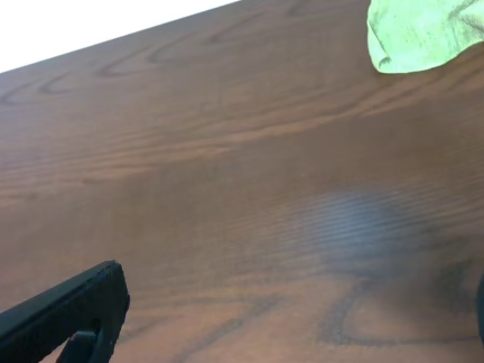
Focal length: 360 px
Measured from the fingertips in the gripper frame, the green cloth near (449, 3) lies 17.1 cm right, 6.2 cm up and 37.9 cm forward.
